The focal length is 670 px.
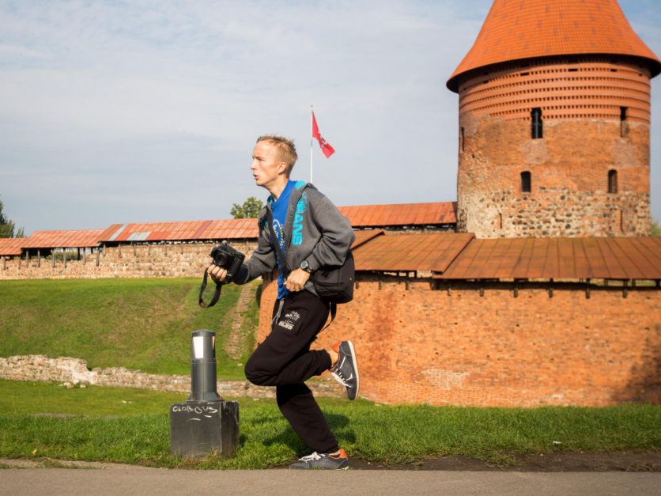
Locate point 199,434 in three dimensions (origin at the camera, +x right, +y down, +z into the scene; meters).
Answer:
(-0.94, 1.34, 4.79)

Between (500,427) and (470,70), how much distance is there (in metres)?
20.0

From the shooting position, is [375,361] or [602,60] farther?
[602,60]

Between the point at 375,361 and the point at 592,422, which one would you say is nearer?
the point at 592,422

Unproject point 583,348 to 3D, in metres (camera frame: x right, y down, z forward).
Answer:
(5.94, 2.35, 15.51)

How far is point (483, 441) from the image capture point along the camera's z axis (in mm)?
5181

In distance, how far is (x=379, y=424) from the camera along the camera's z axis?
6.06 meters

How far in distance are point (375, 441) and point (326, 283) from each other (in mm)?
1483

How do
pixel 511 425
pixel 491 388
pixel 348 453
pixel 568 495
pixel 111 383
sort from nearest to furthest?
pixel 568 495 → pixel 348 453 → pixel 511 425 → pixel 491 388 → pixel 111 383

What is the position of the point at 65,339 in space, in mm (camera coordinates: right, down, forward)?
(-9701, 3356, 24512)

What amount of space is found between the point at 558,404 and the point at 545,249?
436 cm

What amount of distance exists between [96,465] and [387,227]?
27065mm

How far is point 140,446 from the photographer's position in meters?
5.30

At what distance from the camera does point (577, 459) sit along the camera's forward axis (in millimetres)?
4925

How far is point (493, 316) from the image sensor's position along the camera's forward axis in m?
16.3

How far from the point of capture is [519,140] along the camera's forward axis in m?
22.8

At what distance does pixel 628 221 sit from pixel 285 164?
20.3 metres

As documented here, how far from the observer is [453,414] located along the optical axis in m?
6.70

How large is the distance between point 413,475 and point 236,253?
1.93 metres

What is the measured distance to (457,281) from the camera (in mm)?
16796

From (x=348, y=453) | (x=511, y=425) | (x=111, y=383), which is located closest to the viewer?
(x=348, y=453)

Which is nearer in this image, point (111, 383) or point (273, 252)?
point (273, 252)

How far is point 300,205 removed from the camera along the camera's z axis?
4.62m
